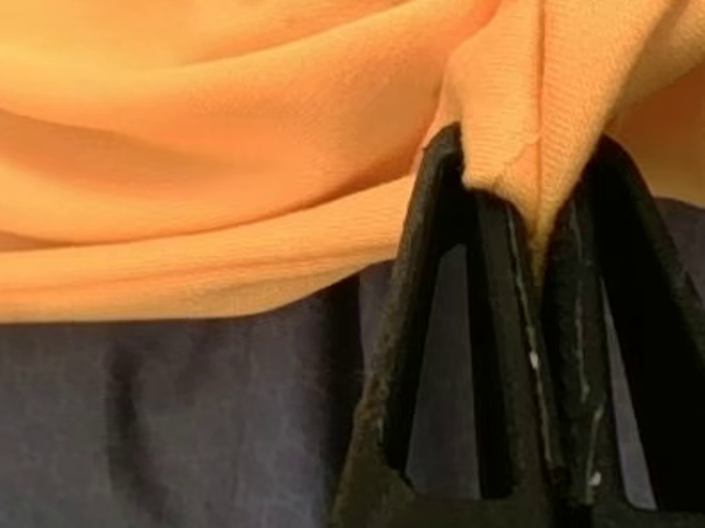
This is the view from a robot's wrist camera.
1. between the point at (x=485, y=173) and the point at (x=114, y=32) which is further from camera
The point at (x=114, y=32)
2. need distance the point at (x=340, y=324) to the point at (x=223, y=9)
1.9 inches
3. For this image, determine the depth of the point at (x=388, y=32).
5.3 inches
4. Along the viewing direction, how far away is the point at (x=340, y=324)?
6.7 inches
5. Range to the point at (x=299, y=374)?
6.9 inches
6. How far is the point at (x=282, y=22) from where the picture was taken?
6.0 inches
7. depth from camera for the point at (x=223, y=9)
6.4 inches
